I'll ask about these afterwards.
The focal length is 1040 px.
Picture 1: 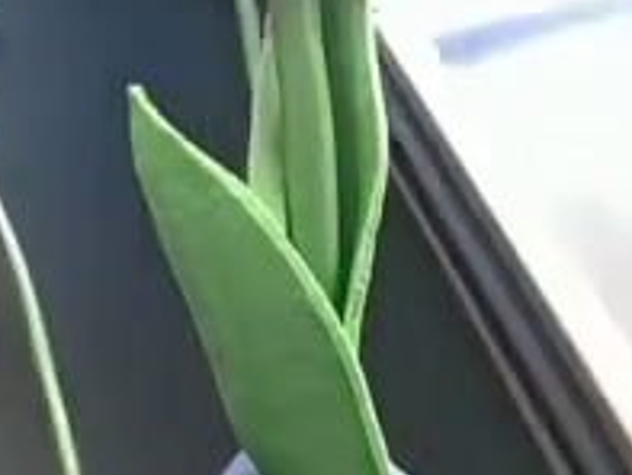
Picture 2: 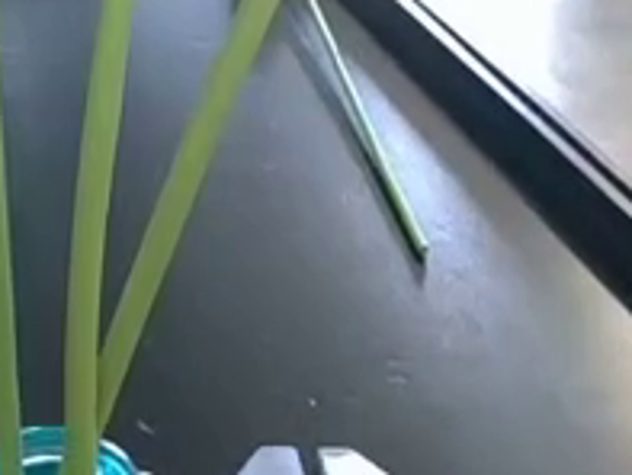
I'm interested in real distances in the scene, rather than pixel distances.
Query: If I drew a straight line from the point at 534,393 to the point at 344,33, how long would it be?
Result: 26.2 centimeters.
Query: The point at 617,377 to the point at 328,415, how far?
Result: 10.5 centimeters.
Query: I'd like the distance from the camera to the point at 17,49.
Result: 48.4 centimeters.
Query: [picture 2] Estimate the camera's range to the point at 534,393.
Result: 34.9 centimeters.
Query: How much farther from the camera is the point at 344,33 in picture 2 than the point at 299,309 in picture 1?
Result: 46.2 centimeters.
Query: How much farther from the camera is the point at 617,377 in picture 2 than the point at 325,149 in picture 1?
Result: 26.0 centimeters.
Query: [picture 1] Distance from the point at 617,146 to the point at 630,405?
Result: 131.6 centimeters.
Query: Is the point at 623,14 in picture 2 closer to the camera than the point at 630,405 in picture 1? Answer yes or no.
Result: No.
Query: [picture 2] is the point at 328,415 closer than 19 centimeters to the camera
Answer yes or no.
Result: No.
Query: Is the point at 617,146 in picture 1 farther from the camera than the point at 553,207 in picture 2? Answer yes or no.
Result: Yes.
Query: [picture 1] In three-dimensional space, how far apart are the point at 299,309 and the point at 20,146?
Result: 42.6 centimeters.
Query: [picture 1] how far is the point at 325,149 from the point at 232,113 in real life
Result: 40.1 centimeters.
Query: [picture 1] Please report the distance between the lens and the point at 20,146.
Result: 48.9 centimeters.
